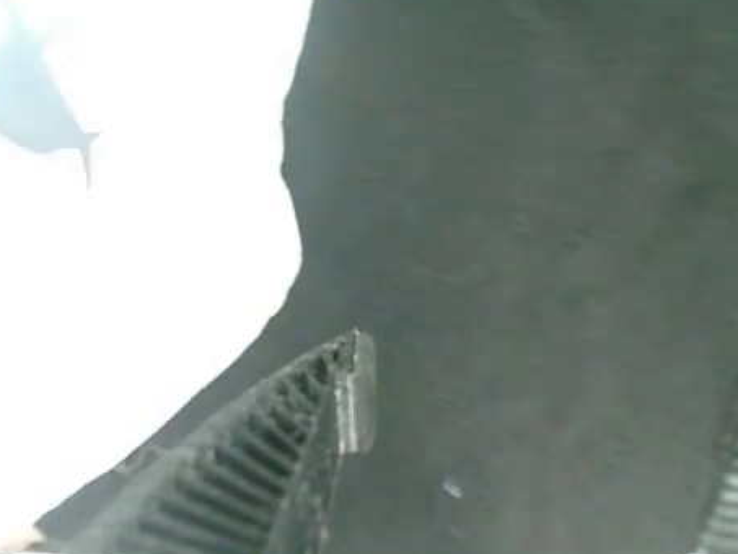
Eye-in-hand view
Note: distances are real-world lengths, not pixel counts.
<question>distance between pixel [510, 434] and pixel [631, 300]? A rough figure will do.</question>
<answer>about 5 centimeters</answer>
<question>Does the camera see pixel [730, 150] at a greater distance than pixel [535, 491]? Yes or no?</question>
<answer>no</answer>
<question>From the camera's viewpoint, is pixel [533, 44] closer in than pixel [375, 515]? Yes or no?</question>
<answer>yes</answer>
